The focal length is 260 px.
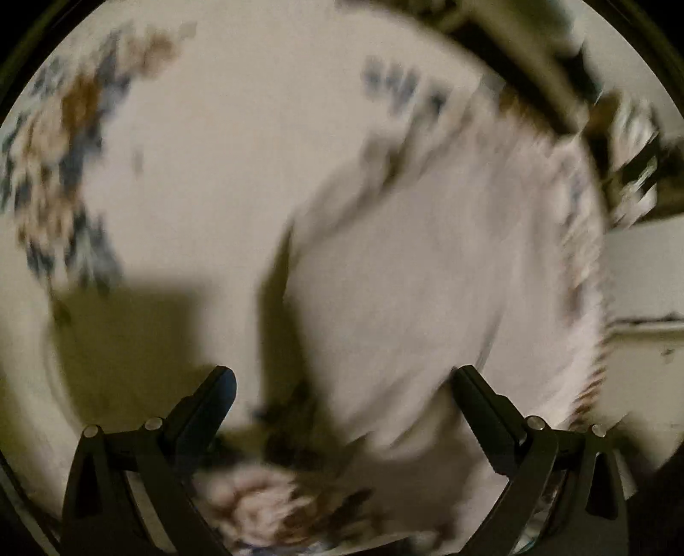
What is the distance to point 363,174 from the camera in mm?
133

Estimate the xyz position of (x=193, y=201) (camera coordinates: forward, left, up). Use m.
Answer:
(0.100, 0.067, 0.038)

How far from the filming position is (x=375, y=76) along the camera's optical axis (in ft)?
0.469

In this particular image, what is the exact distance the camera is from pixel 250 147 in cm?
11.0

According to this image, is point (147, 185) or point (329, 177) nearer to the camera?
point (147, 185)

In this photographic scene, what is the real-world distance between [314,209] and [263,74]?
0.315 ft

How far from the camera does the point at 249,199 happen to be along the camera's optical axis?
0.110 metres

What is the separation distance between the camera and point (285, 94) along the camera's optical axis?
0.384 ft

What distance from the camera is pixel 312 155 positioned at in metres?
0.122

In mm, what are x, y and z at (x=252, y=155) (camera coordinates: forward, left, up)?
(110, 44, 63)

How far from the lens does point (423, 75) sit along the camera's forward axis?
16.3 centimetres

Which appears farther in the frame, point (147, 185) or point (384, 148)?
point (384, 148)

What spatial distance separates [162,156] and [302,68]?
102 mm

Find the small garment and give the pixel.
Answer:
[427, 278]

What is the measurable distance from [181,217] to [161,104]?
0.073 m

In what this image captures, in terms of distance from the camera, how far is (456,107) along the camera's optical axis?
174mm

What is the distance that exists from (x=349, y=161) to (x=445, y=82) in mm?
159

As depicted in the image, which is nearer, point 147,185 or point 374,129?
point 147,185
